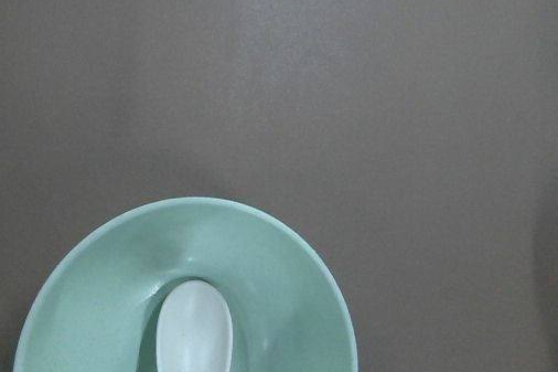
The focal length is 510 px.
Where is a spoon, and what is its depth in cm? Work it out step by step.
Location: (193, 340)
Edge pixels: (157, 357), (229, 357)
Apparent span = 229 − 157 = 72 px
Physical span ≈ 3.3 cm
Depth = focal length × physical span ÷ apparent span = 510 × 3.3 ÷ 72 = 23.4 cm
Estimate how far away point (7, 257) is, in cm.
23.6
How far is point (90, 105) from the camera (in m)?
0.257
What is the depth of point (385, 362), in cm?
27.7
